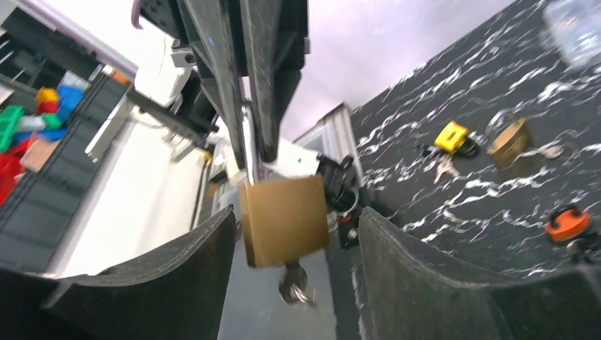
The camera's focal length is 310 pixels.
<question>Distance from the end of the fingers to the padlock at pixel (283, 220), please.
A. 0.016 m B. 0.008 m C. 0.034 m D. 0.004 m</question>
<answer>C</answer>
